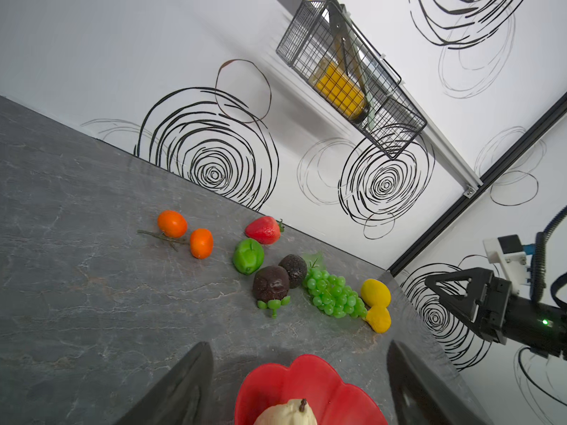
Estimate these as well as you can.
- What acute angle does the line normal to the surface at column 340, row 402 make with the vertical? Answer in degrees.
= 51
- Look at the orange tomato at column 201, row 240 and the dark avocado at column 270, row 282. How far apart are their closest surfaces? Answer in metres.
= 0.076
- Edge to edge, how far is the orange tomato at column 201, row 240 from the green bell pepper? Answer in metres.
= 0.041
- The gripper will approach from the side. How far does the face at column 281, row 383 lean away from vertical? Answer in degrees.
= 38
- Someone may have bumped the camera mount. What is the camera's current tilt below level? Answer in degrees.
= 22
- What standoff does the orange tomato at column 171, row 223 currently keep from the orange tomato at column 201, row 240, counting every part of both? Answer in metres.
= 0.012
